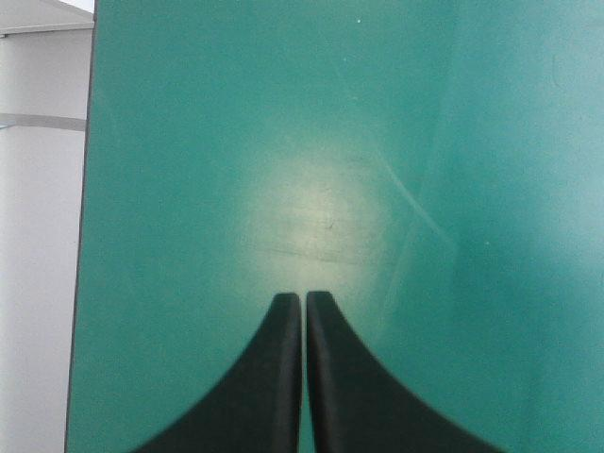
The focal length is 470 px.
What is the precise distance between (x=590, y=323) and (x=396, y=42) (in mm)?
128

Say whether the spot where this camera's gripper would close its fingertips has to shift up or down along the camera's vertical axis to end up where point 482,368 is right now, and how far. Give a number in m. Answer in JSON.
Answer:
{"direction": "down", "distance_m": 0.033}

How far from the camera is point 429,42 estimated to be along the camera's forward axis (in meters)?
0.19

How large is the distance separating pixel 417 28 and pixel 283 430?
168mm

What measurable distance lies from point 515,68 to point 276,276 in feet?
0.43

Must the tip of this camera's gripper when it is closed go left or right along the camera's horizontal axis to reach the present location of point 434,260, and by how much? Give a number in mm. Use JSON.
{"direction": "right", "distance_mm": 53}

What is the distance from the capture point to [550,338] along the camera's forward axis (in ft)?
0.57

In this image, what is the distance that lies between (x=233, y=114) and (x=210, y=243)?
65 mm

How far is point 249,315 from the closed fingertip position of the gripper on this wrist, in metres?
0.11

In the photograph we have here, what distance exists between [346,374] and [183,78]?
19.4 centimetres

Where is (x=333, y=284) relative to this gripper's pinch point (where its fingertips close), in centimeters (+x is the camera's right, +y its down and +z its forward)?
(1.4, 0.5, 8.8)

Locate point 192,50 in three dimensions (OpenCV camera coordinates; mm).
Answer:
(-52, -76, 234)

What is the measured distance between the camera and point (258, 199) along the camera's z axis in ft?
0.73

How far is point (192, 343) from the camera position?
0.24 metres

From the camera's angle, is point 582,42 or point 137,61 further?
point 137,61

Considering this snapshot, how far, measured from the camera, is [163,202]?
24.5 centimetres

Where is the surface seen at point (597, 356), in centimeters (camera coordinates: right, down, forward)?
(10.6, 5.4, 16.7)

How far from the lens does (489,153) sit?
0.588 feet

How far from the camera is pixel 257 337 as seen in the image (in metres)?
0.09

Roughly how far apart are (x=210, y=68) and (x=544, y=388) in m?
0.20

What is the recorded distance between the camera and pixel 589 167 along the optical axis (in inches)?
6.53

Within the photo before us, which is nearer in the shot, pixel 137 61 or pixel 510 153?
pixel 510 153

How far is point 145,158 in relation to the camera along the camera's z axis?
24.8 centimetres

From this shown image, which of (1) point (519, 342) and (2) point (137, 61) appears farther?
(2) point (137, 61)

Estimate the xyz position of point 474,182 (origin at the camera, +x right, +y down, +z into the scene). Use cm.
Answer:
(6.8, -0.8, 18.2)
